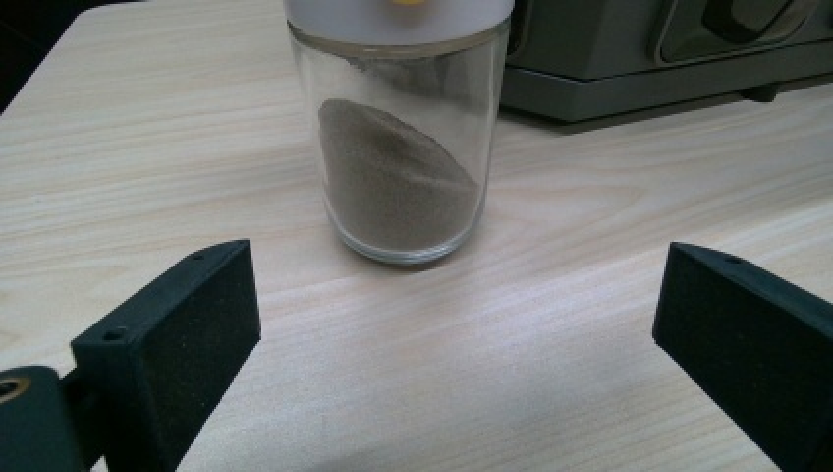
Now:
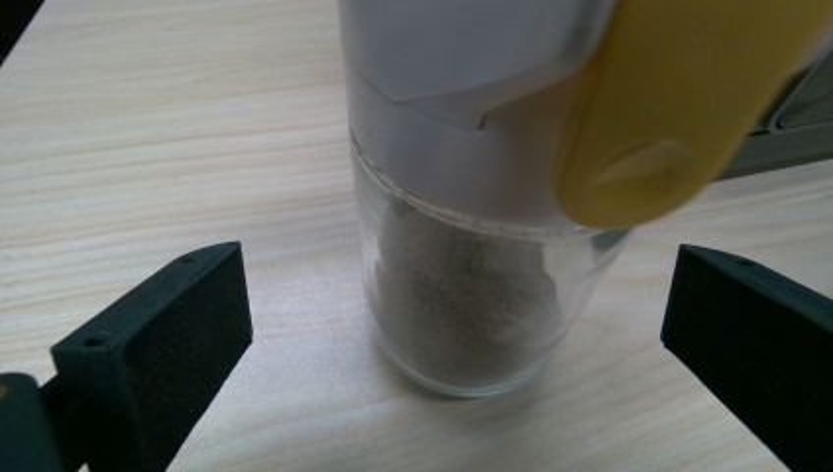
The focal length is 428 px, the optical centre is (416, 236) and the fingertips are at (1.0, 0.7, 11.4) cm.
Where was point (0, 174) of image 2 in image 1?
[32, 146]
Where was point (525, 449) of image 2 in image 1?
[456, 303]
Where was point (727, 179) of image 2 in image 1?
[644, 120]
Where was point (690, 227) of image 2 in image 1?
[608, 154]
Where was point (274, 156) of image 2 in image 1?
[257, 123]
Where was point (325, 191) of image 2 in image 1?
[299, 145]
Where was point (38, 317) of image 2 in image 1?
[64, 237]
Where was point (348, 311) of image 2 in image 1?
[316, 221]
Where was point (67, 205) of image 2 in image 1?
[87, 164]
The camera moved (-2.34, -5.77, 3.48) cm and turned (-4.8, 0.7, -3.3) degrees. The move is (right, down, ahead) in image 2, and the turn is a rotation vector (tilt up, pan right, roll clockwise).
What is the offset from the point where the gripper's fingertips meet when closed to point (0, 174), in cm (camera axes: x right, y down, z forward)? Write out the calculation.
In image 1: (32, 146)
Lens distortion: small
Without the rotation = (32, 146) rotated by (4.8, -0.7, 3.3) degrees = (20, 83)
Parallax in y = 83 − 174 = -91 px
Pixels from centre = 83 − 236 = -153 px
Depth = (focal length × move down − pixels from centre × move ahead) / parallax = (428 × (-5.77) − (-153) × 3.48) / (-91) = (-2469.56 − (-532.44)) / (-91) = -1937.12 / (-91) = 21.3 cm
Right of the camera ≈ -20.9 cm
Down from the camera ≈ -3.1 cm
From the fingertips = (right, down, depth) − fingertips = (-20.9, -3.1, 21.3) − (1.0, 0.7, 11.4) = (-21.9, -3.8, 9.9) cm
If I closed now, would that point be between the fingertips? no
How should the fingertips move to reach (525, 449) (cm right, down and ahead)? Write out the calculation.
In image 1: (456, 303)
Lens distortion: small
Without the rotation = (456, 303) rotated by (4.8, -0.7, 3.3) degrees = (448, 269)
Parallax in y = 269 − 449 = -180 px
Pixels from centre = 269 − 236 = 33 px
Depth = (focal length × move down − pixels from centre × move ahead) / parallax = (428 × (-5.77) − 33 × 3.48) / (-180) = (-2469.56 − 114.84) / (-180) = -2584.4 / (-180) = 14.4 cm
Right of the camera = (x − centre x) × depth / focal length = (525 − 416) × 14.4 / 428 = 3.7 cm
Down from the camera = (y − centre y) × depth / focal length = (449 − 236) × 14.4 / 428 = 7.2 cm
From the fingertips = (right, down, depth) − fingertips = (3.7, 7.2, 14.4) − (1.0, 0.7, 11.4) = (2.7, 6.5, 3.0) cm
If I closed now, would that point be between the fingertips? no
